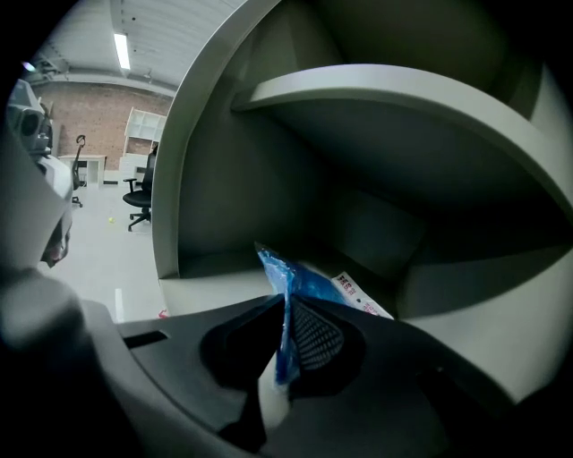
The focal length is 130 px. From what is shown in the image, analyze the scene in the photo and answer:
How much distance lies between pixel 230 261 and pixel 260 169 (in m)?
0.142

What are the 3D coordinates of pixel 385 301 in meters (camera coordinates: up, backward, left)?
(-0.156, -0.236, -0.207)

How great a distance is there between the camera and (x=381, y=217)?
33.1 centimetres

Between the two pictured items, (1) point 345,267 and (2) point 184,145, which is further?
(1) point 345,267

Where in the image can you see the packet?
[309,278]

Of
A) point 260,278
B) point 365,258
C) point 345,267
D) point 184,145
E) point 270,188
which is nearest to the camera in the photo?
point 184,145

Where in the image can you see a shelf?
[403, 115]

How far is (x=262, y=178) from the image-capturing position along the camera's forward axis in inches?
7.47

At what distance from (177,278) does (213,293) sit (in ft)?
0.152

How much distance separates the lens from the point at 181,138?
7.5 centimetres

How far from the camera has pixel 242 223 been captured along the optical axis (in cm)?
20.2

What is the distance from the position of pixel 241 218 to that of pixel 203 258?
0.080 m

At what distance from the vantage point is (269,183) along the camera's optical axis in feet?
0.666

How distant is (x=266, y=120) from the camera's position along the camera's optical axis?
14.5 centimetres

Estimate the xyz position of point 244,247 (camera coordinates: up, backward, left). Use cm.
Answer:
(-3.3, -23.2, 7.9)

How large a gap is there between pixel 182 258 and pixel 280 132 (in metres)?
0.223

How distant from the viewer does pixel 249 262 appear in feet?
0.673

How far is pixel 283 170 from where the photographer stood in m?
0.211

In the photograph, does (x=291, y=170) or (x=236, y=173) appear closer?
(x=236, y=173)
